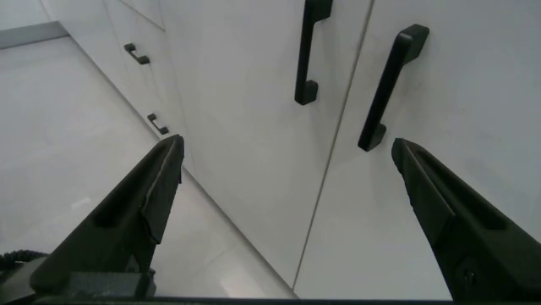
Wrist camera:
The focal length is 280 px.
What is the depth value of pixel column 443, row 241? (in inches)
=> I'd say 3.4 inches.
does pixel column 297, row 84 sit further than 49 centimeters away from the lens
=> No
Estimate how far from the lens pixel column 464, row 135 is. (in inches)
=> The camera is 7.6 inches from pixel column 464, row 135.
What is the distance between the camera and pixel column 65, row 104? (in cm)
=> 122.2 centimeters.
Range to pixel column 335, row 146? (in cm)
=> Around 29.8 centimeters.
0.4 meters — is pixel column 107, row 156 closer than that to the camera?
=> No
